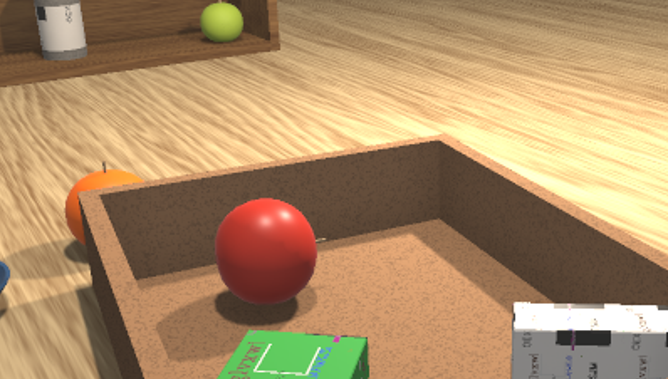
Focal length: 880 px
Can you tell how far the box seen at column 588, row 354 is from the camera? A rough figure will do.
Somewhere near 434 millimetres.
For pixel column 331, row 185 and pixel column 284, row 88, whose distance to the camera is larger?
Pixel column 284, row 88.
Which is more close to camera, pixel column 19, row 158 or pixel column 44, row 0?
Should be pixel column 19, row 158.
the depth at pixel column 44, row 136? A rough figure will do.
I'd say 1071 millimetres.
